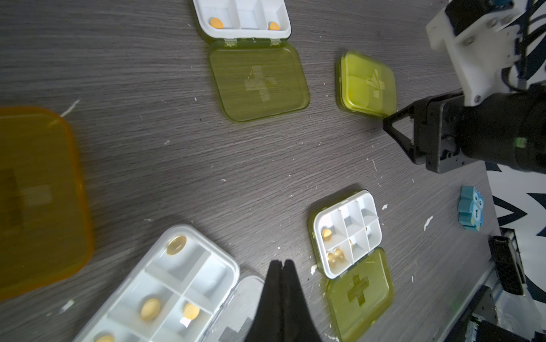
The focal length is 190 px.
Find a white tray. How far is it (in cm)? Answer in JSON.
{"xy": [351, 220], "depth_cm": 21.6}
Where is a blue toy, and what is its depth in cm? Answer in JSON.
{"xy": [471, 204], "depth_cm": 35.9}
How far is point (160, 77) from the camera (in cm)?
15.6
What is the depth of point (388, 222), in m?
0.272
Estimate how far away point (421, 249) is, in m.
0.301
